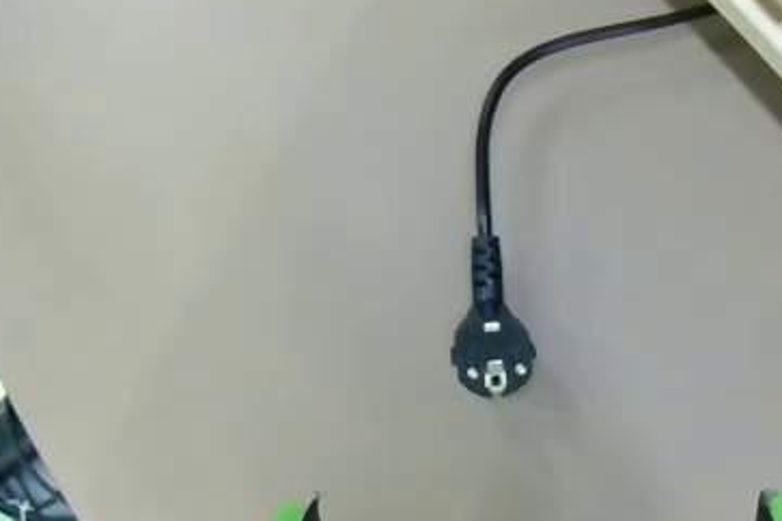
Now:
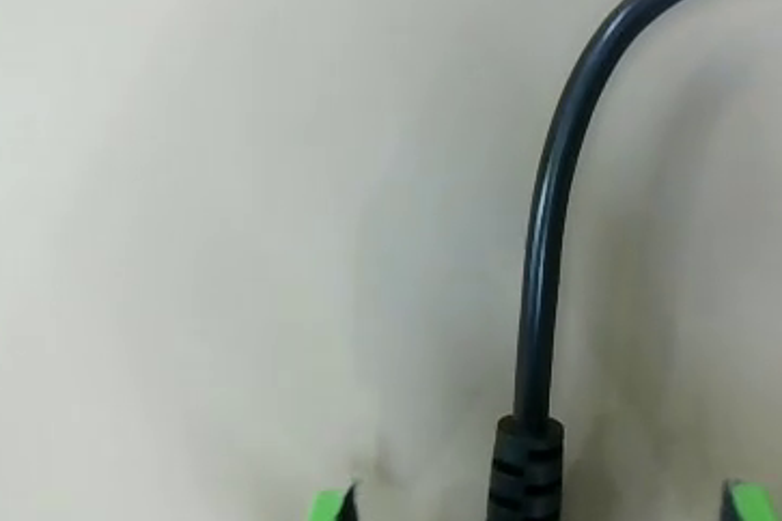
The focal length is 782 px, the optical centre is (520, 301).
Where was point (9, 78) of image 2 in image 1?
[200, 141]
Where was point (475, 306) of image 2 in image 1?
[452, 211]
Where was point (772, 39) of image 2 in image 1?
[563, 87]
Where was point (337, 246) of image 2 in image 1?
[387, 195]
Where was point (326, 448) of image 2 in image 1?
[388, 287]
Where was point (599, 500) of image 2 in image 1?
[521, 289]
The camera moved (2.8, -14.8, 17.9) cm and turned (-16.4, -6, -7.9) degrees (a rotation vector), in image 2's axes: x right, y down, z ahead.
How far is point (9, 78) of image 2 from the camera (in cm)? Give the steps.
In image 1: (200, 141)
Lens distortion: too large to triangulate
Depth ≈ 17.1 cm
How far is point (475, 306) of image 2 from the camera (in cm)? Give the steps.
In image 1: (452, 211)
Lens distortion: small
Without the rotation = (452, 211) rotated by (16.4, 6, 7.9) degrees = (563, -33)
Shift in y = -33 - 306 = -339 px
Pixels from centre = -33 - 301 = -334 px
Depth = (focal length × move down - pixels from centre × move ahead) / shift = (782 × (-14.8) - (-334) × 17.9) / (-339) = (-11573.6 - (-5978.6)) / (-339) = -5595 / (-339) = 16.5 cm
